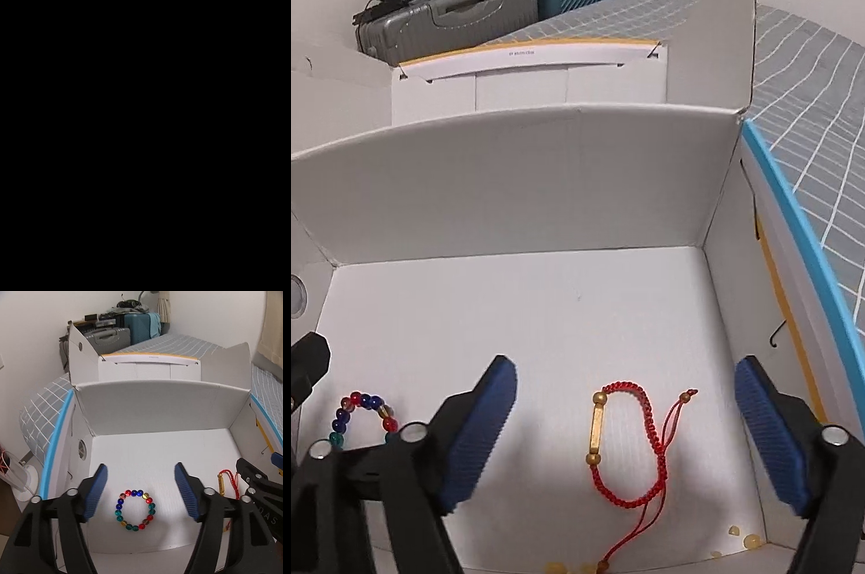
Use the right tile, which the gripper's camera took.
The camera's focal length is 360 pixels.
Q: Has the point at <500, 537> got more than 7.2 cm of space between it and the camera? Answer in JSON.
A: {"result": true}
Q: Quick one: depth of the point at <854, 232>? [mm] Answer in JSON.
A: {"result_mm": 279}
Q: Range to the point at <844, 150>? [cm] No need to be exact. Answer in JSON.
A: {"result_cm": 38}
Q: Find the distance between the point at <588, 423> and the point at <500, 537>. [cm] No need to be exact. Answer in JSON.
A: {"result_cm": 9}
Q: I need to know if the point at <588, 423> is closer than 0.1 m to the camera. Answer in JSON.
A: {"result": false}
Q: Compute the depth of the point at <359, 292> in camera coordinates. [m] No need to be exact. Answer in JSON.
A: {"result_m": 0.26}
